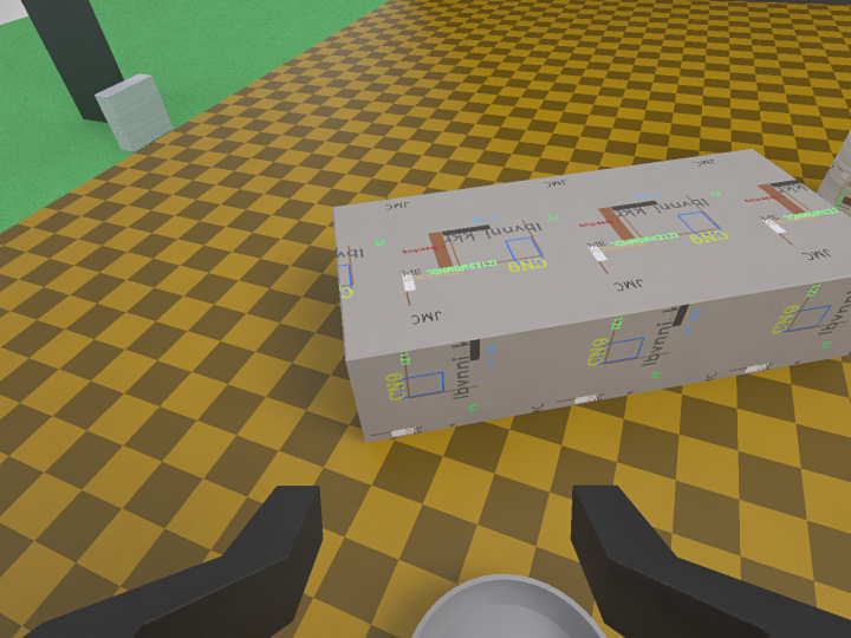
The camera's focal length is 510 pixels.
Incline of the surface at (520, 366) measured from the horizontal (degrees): 90
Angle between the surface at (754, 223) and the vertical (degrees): 90
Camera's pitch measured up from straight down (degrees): 46
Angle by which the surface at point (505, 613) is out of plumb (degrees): 90
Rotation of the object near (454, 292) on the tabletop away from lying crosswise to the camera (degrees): 10
